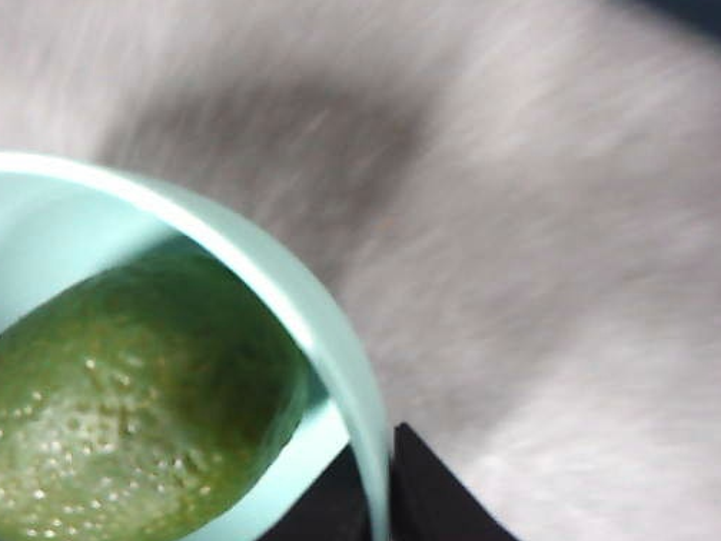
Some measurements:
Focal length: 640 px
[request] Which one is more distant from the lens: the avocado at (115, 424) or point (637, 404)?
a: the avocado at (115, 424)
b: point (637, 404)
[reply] b
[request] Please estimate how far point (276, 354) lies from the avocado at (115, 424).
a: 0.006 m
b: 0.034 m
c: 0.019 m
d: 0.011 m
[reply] b
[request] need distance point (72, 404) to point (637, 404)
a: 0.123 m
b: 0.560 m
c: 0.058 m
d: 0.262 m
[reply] a
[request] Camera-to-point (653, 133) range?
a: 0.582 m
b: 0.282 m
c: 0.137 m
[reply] c
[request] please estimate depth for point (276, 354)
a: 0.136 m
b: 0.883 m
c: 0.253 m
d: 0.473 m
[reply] a
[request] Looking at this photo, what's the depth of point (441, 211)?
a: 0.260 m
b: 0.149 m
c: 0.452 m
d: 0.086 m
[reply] b
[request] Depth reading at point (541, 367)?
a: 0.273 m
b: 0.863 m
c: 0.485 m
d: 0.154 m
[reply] d
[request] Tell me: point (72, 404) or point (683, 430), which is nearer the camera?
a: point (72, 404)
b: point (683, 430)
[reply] a
